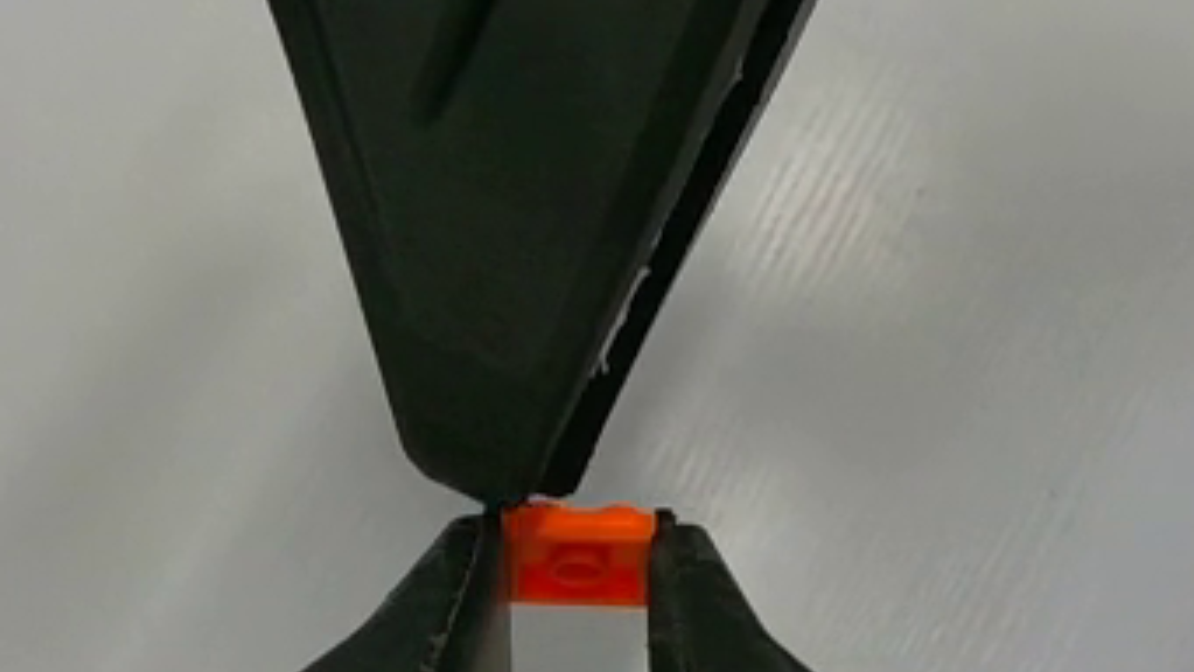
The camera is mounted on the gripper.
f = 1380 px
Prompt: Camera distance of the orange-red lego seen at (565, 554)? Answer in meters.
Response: I'd estimate 0.137 meters.

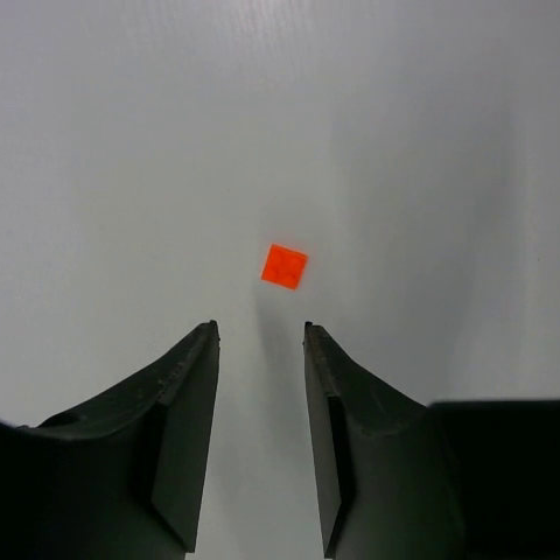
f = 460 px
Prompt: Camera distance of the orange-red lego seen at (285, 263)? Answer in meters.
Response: I'd estimate 0.195 meters.

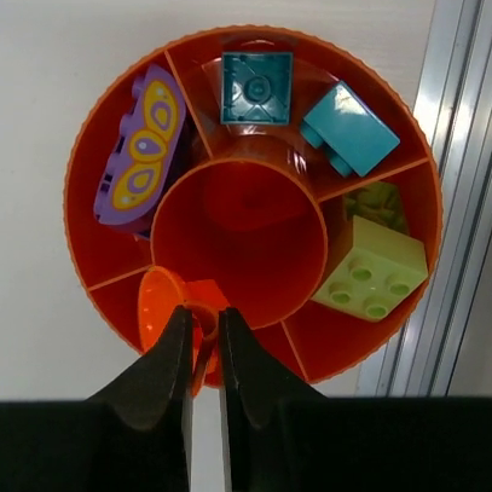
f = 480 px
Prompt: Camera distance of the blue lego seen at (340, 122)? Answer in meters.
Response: I'd estimate 0.174 meters.

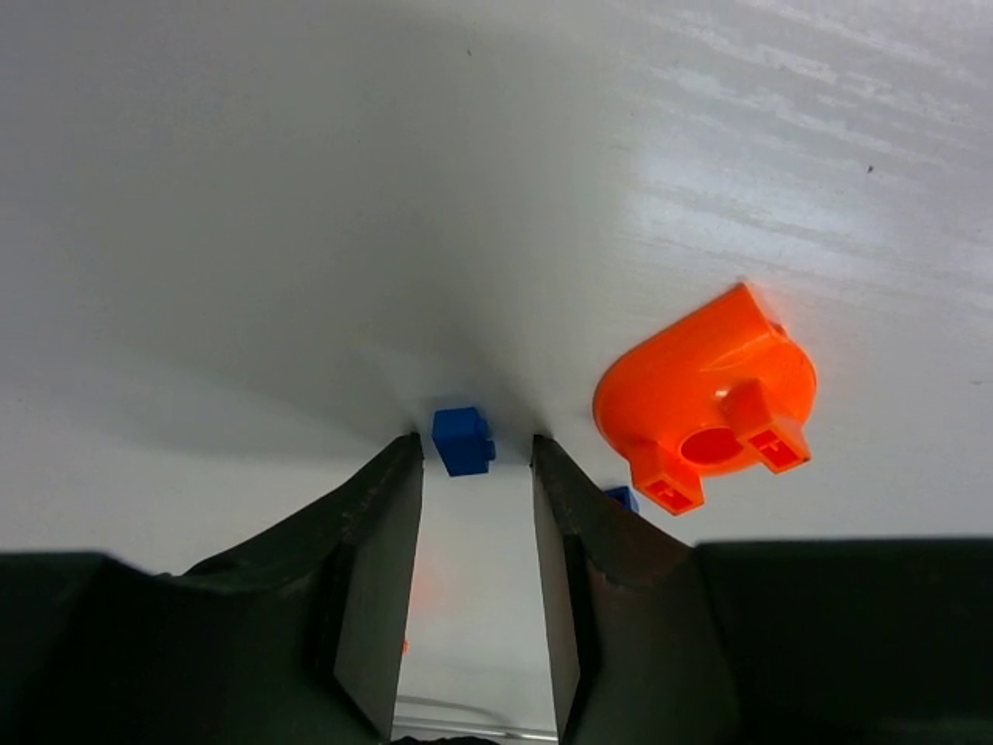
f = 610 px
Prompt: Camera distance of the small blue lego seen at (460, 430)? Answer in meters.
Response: I'd estimate 0.137 meters.

